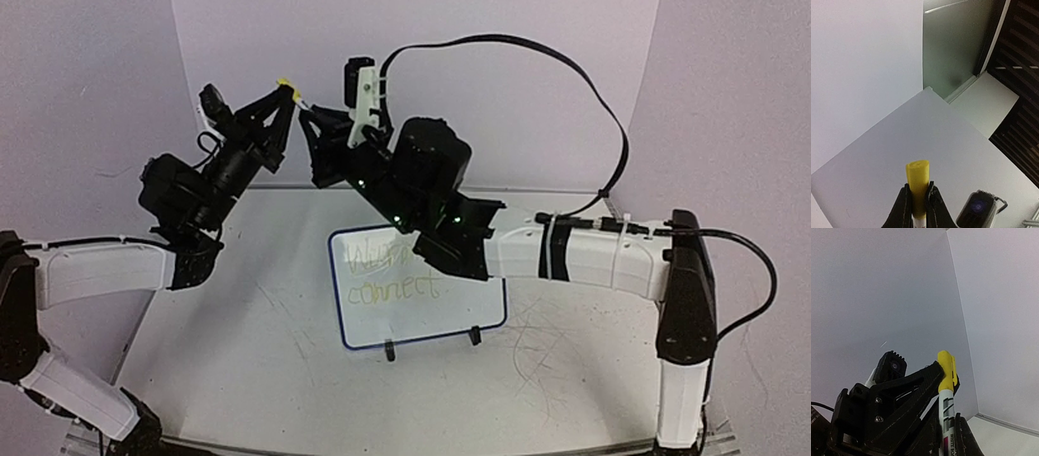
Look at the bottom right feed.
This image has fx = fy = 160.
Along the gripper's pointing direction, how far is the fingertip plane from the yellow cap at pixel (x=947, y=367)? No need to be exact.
5 centimeters in the pointing direction.
